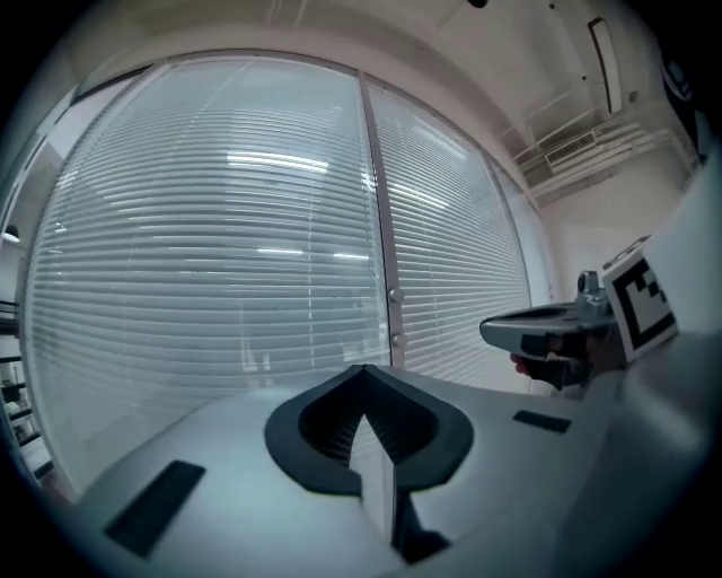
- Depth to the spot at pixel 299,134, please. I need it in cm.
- 26.3 centimetres.
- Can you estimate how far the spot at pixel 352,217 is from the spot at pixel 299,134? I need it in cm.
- The distance is about 21.5 centimetres.
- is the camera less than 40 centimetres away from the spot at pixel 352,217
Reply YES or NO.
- YES
